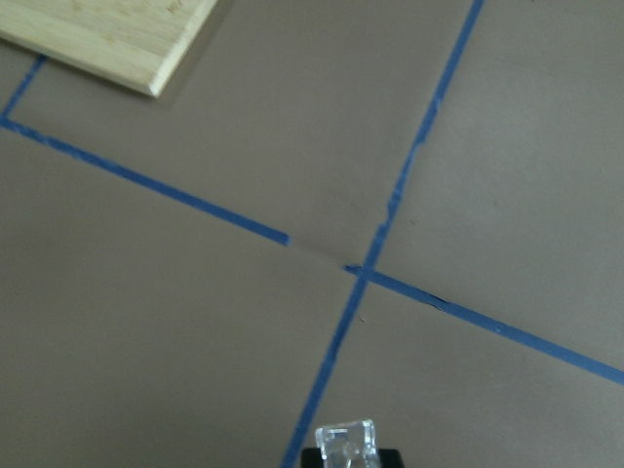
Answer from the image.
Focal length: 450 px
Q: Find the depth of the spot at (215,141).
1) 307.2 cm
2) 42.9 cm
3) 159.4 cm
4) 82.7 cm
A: 2
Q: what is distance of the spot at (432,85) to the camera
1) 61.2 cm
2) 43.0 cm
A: 2
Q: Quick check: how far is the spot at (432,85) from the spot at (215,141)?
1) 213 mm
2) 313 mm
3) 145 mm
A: 1
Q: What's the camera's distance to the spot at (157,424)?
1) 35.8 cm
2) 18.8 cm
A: 1
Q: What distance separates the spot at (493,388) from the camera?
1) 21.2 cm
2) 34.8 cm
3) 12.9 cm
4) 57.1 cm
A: 2
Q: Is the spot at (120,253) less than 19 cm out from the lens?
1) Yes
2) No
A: 2
